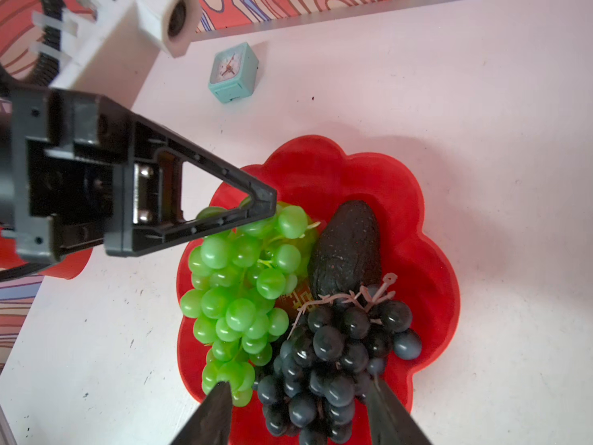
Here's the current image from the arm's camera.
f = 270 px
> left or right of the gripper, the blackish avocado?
Right.
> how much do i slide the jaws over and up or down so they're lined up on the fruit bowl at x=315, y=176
Right by 11 millimetres, then up by 20 millimetres.
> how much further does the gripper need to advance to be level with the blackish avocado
About 118 millimetres.
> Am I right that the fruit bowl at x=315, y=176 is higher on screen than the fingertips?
Yes.
